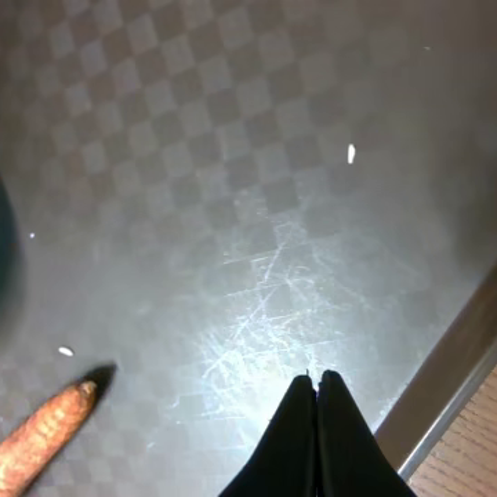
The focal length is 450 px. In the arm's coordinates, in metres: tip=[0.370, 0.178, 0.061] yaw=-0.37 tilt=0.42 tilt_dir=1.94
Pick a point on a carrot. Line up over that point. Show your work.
Carrot: pixel (0, 478)
Where the gripper would land: (364, 321)
Offset right in the picture ~ -0.163 m
Offset up in the picture ~ -0.085 m
Picture right, in the arm's axes = (cos(yaw), sin(yaw)) = (cos(-0.37), sin(-0.37)) = (0.932, -0.362)
Picture up, in the arm's axes = (-sin(yaw), cos(yaw)) = (0.362, 0.932)
Move = offset right * picture right + offset up * picture up = -0.163 * (0.932, -0.362) + (-0.085) * (0.362, 0.932) = (-0.183, -0.020) m
Goal = tip + move = (0.370, 0.178) + (-0.183, -0.020) = (0.187, 0.158) m
Distance to move = sqrt((-0.183)**2 + (-0.020)**2) = 0.184 m
Lined up to begin with (within 0.02 m)? 0.184 >= 0.02, so no
